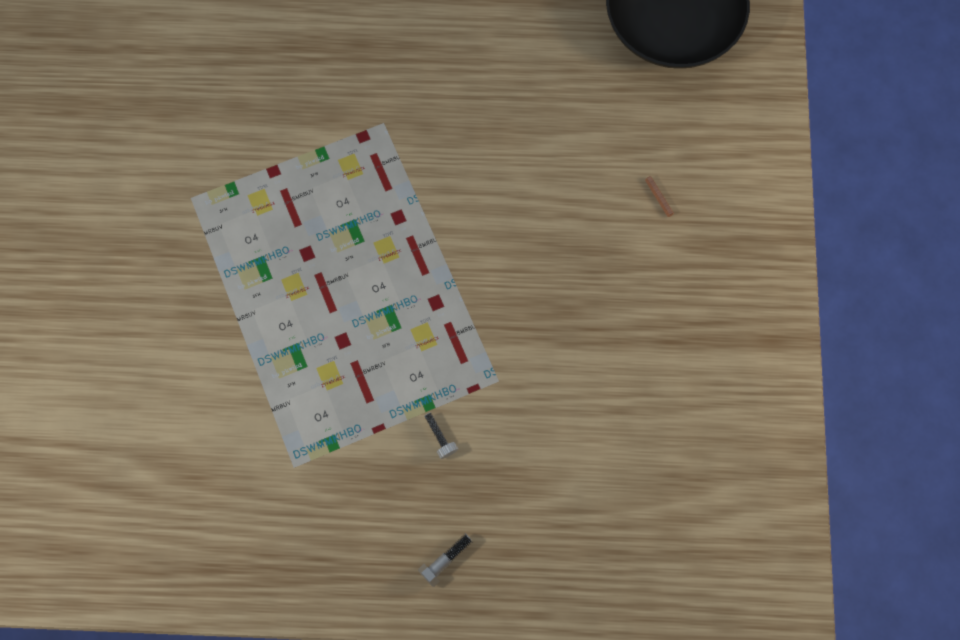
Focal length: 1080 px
1. Is the bolt at pixel <441, 439> more distant from the camera than 170 centimeters?
No
2. Is pixel <379, 399> more distant from the camera than 40 centimeters?
Yes
3. Is pixel <373, 286> more distant from the camera than 200 centimeters?
No
4. Is pixel <299, 327> more distant from the camera than 150 centimeters?
No
